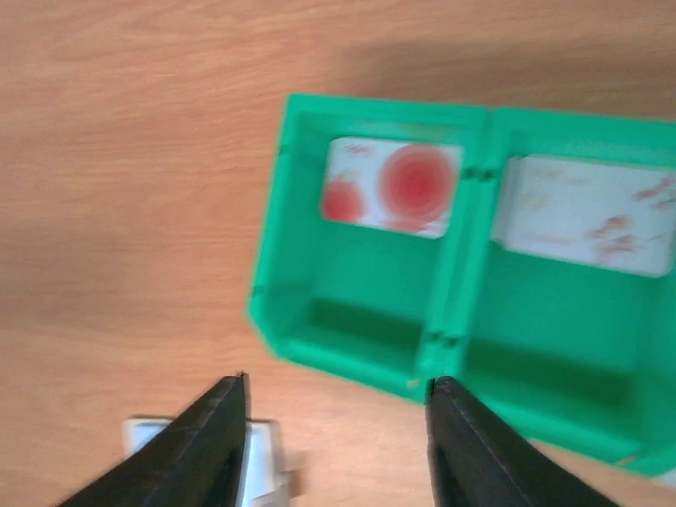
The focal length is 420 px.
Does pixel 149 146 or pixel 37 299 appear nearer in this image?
pixel 149 146

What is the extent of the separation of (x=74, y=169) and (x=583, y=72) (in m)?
0.46

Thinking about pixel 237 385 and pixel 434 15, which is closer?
pixel 237 385

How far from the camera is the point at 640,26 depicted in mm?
256

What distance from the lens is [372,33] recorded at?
1.039ft

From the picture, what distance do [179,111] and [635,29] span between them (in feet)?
1.16

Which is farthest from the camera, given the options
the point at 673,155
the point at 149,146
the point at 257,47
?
the point at 149,146

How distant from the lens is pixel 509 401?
241mm

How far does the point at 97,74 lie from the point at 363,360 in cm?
39.0

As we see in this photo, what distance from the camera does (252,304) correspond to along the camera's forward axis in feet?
0.86

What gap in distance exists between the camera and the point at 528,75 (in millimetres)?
277

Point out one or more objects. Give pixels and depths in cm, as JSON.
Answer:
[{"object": "holder", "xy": [265, 466], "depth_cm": 34.0}]

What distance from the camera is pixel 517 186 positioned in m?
0.25

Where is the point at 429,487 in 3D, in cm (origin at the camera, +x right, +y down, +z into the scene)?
(6.8, 17.1, 29.8)

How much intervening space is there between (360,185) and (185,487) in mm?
247

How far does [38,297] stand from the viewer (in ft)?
1.46

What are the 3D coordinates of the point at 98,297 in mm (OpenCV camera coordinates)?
(-237, 47, 414)

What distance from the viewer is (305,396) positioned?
0.33m
